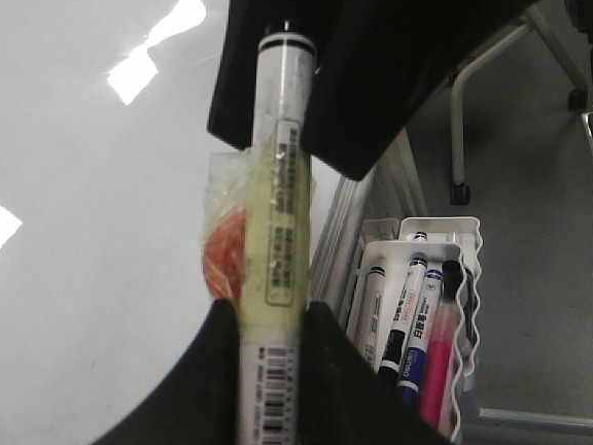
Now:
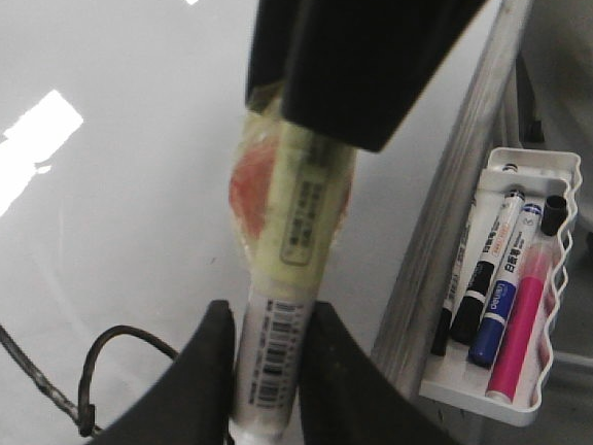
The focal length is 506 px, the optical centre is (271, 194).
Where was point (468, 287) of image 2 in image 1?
[383, 357]
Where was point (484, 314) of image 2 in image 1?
[398, 383]
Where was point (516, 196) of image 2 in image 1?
[419, 263]
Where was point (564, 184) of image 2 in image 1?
[458, 249]
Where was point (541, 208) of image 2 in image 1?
[441, 273]
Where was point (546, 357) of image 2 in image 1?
[455, 421]
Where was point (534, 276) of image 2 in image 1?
[441, 340]
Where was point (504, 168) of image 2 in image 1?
[415, 236]
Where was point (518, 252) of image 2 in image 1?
[424, 318]
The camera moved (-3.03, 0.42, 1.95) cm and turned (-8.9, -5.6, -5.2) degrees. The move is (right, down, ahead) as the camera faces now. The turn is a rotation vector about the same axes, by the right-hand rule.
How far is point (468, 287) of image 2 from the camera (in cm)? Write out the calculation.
Match in image 1: (383, 357)
Lens distortion: small
Without the rotation = (383, 357) rotated by (8.9, 5.6, 5.2) degrees = (419, 288)
Parallax in x = 419 − 468 = -49 px
Pixels from centre = 419 − 271 = 148 px
Depth = (focal length × move right − pixels from centre × move ahead) / parallax = (506 × (-3.03) − 148 × 1.95) / (-49) = (-1533.18 − 288.6) / (-49) = -1821.78 / (-49) = 37.2 cm
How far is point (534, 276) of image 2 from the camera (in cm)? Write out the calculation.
Match in image 1: (441, 340)
Lens distortion: small
Without the rotation = (441, 340) rotated by (8.9, 5.6, 5.2) degrees = (480, 279)
Parallax in x = 480 − 534 = -54 px
Pixels from centre = 480 − 271 = 209 px
Depth = (focal length × move right − pixels from centre × move ahead) / parallax = (506 × (-3.03) − 209 × 1.95) / (-54) = (-1533.18 − 407.55) / (-54) = -1940.73 / (-54) = 35.9 cm
